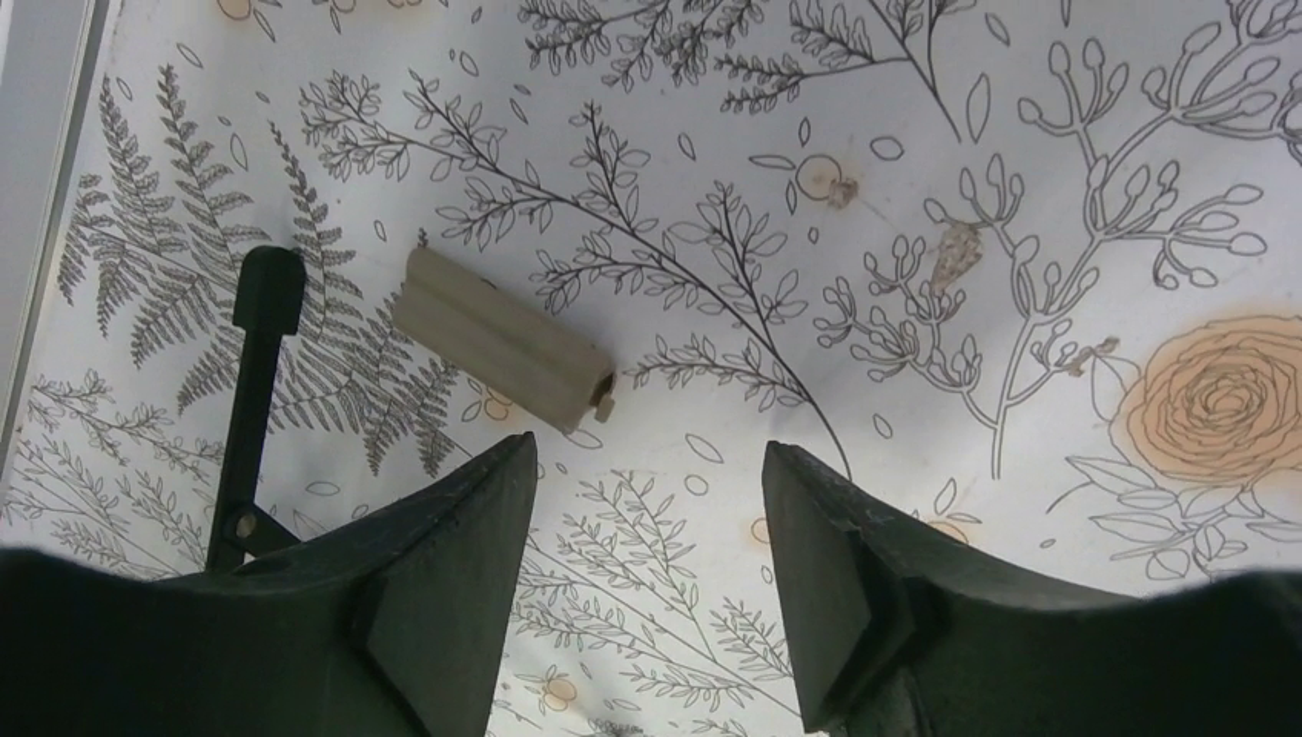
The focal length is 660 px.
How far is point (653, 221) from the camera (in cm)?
14.5
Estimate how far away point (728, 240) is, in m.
0.143
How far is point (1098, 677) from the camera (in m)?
0.045
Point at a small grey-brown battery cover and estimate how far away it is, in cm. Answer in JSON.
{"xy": [539, 364], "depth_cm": 16.2}
